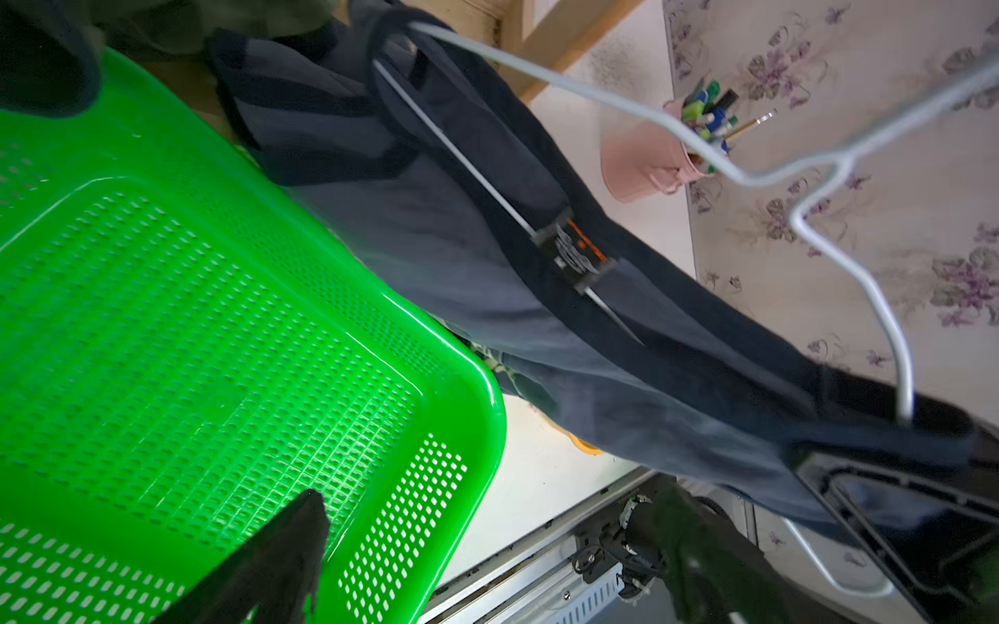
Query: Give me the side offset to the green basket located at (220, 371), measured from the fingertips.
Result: Left by 8.4 inches
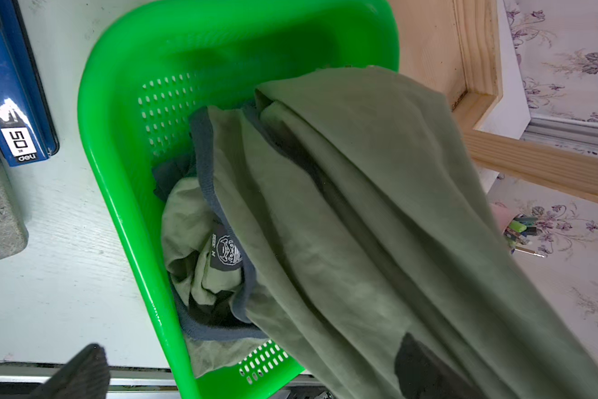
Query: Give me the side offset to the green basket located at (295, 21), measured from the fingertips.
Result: Right by 1.2 inches
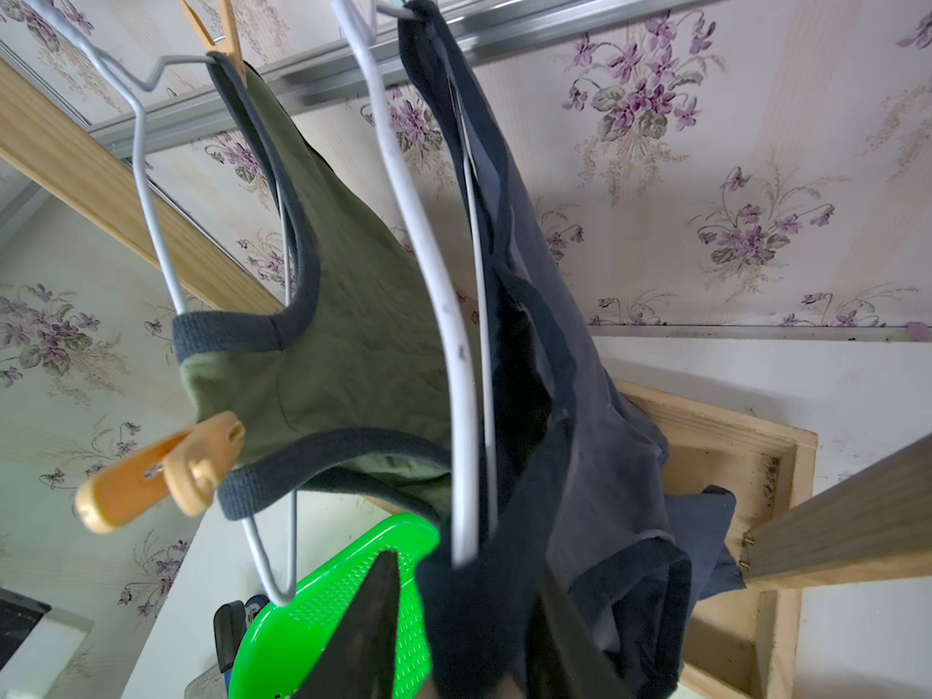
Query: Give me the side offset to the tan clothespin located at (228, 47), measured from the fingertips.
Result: Left by 6.7 inches
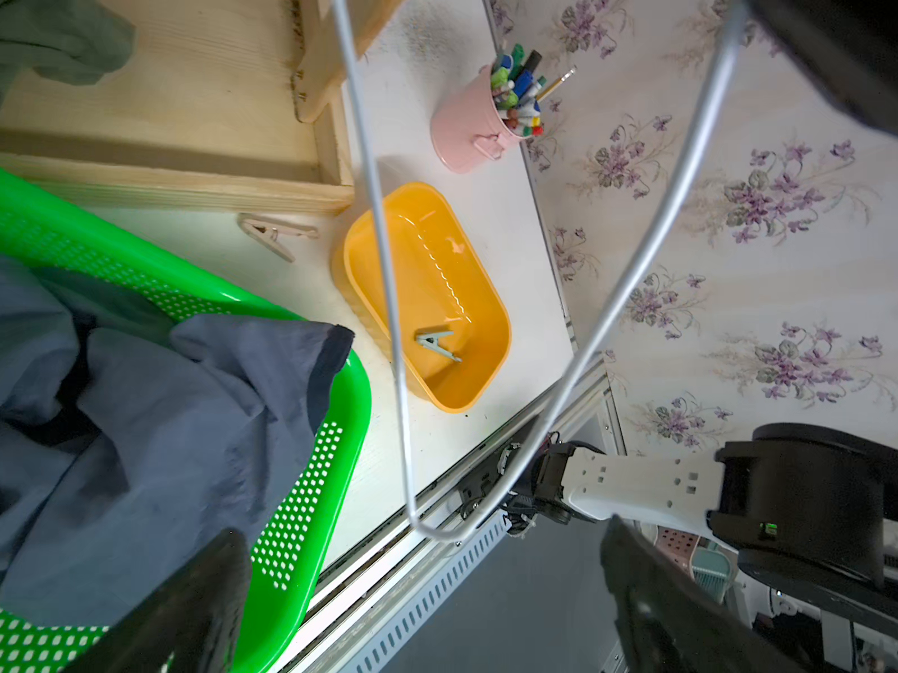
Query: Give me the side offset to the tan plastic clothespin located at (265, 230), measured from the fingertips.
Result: Left by 6.5 inches
